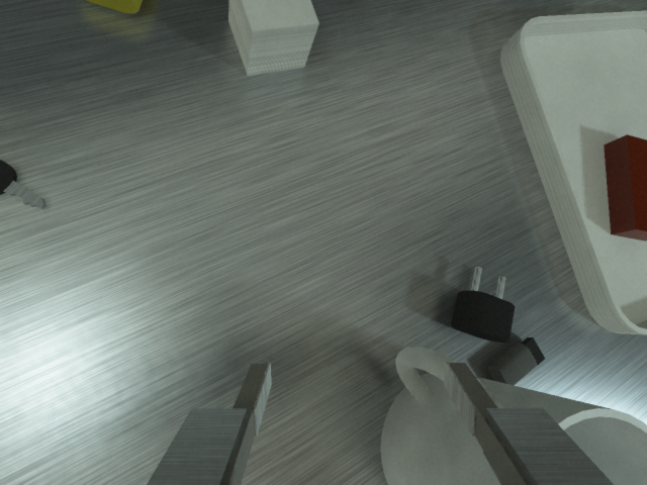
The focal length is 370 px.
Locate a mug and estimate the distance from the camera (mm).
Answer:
[456, 457], 160 mm

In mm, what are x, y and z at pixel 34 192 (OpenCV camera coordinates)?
(-155, -27, 200)

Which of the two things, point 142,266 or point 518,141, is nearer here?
point 142,266

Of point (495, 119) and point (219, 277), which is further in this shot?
point (495, 119)

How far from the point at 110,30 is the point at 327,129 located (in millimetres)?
144

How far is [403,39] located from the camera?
28.4cm

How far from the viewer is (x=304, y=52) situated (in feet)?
0.790

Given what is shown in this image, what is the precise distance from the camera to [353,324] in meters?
0.232

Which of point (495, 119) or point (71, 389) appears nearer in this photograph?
point (71, 389)

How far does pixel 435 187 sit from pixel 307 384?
0.523ft

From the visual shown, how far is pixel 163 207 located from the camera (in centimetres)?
21.5

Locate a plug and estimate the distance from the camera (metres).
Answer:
(483, 312), 0.229 metres

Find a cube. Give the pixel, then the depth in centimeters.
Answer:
[273,33], 21.4 centimeters

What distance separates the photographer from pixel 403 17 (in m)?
0.288

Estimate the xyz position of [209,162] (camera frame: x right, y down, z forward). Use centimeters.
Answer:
(-6.9, -4.9, 22.8)

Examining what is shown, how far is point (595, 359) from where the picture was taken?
0.276 meters

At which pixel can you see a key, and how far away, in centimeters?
(16,188), 19.5 centimeters

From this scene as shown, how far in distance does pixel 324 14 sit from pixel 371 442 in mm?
289

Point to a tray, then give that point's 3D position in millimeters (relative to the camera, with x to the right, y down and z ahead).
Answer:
(585, 118), at (222, -105, 316)

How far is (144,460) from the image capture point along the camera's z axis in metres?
0.190

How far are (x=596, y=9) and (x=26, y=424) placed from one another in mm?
534

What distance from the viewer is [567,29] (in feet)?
1.061

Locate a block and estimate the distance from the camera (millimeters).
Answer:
[627,186], 292 millimeters
